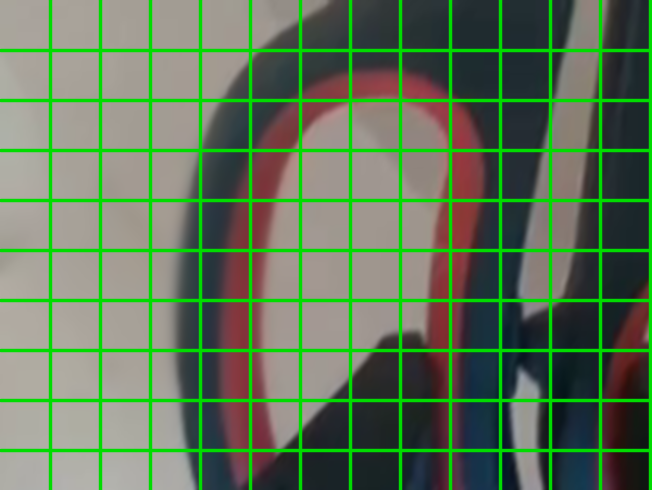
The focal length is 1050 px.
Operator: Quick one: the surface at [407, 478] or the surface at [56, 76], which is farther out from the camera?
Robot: The surface at [56, 76], by depth.
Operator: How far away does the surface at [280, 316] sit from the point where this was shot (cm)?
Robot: 20.5 cm.
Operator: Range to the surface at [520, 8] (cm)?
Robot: 9.1 cm or so.
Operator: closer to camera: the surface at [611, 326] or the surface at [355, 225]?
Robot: Should be the surface at [611, 326].
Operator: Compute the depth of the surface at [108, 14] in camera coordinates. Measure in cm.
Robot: Somewhere near 20.4 cm.
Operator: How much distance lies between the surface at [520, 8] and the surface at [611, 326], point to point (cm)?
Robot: About 3.0 cm, straight-line.
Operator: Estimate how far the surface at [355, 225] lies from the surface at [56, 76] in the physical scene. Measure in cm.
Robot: Straight line: 6.7 cm.
